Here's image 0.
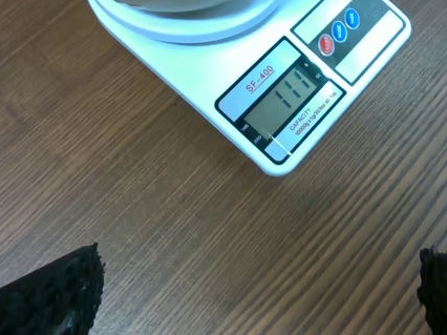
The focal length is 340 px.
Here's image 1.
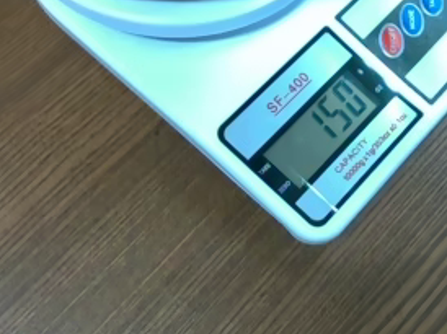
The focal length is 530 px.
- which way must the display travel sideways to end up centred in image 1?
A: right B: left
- B
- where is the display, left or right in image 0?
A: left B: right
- B
